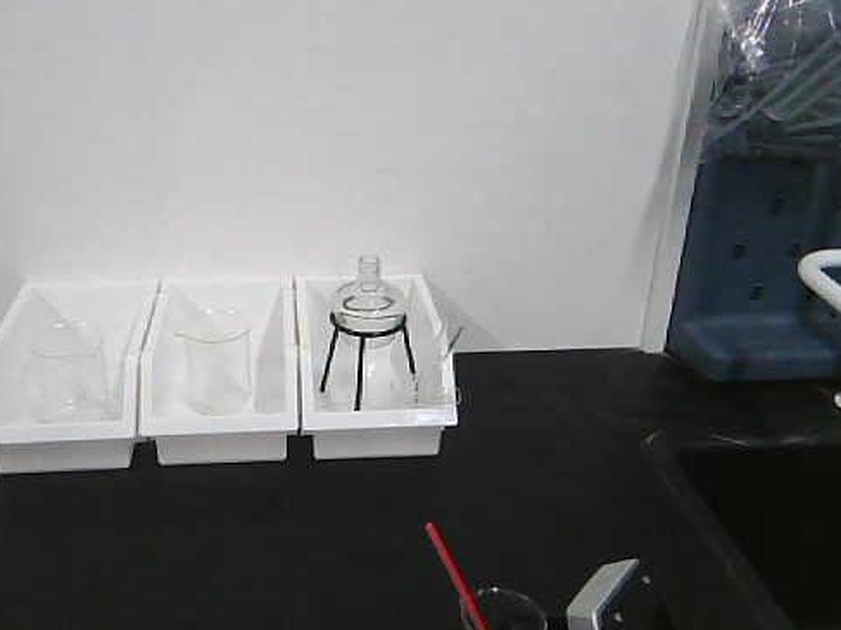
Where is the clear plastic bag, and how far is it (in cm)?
(793, 69), 87.7 cm
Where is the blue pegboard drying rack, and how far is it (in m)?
(746, 311), 1.057 m
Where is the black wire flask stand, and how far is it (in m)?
(360, 361), 1.032 m
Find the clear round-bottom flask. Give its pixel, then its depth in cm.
(366, 313), 90.2 cm
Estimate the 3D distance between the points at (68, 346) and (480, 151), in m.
0.535
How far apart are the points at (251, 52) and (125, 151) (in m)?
0.177
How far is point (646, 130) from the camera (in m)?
0.983
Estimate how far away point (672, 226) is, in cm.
101.7
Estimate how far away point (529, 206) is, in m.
0.998
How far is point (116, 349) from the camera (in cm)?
102.0
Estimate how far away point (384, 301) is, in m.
0.900
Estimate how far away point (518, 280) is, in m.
1.036
